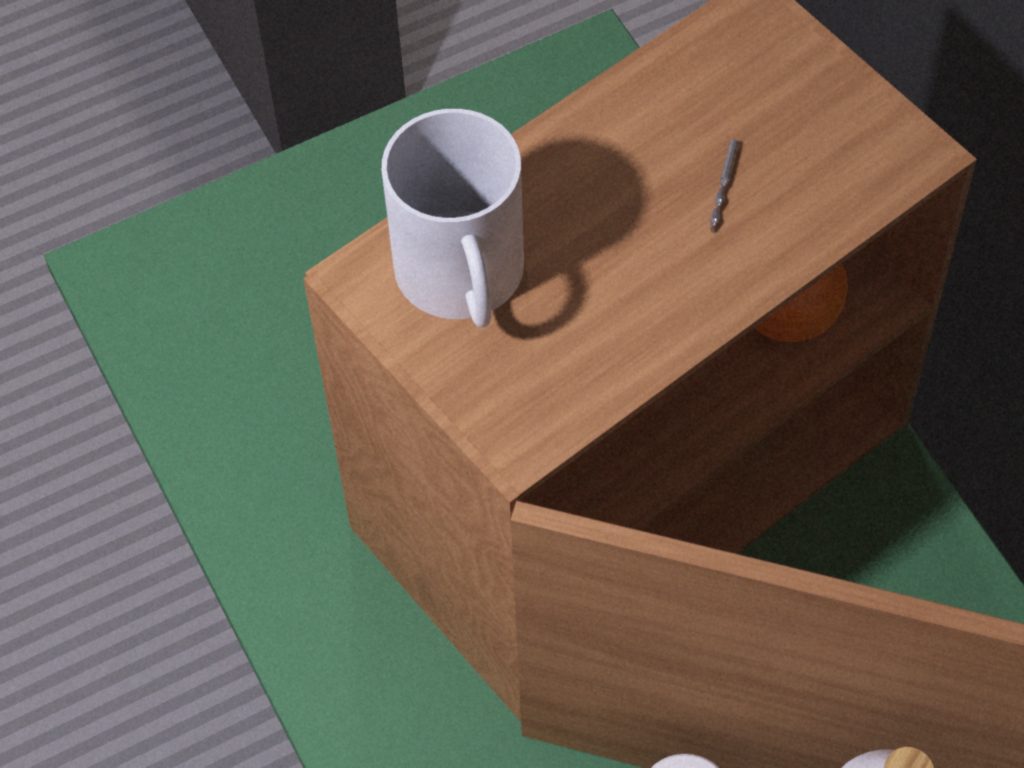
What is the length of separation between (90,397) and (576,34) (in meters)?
0.946

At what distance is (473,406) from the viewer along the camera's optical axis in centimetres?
144.7

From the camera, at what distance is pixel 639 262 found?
1.500 meters

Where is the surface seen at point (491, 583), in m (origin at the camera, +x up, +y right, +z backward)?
(-0.137, -0.014, -1.560)

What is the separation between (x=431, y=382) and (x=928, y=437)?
0.987 m

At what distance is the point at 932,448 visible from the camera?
7.622ft

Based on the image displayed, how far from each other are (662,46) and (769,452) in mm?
390

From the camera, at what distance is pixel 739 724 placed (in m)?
1.581

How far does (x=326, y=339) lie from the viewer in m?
1.540

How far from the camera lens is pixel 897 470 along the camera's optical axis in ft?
5.995

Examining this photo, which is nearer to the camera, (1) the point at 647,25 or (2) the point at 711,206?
(2) the point at 711,206

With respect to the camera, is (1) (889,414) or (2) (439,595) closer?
(2) (439,595)

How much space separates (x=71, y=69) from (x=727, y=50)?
1595mm

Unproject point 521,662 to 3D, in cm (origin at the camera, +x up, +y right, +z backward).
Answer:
(-19.5, 0.7, -159.6)

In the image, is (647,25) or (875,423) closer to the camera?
(875,423)

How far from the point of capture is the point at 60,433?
2716 millimetres

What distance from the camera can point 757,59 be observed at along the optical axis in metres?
1.582
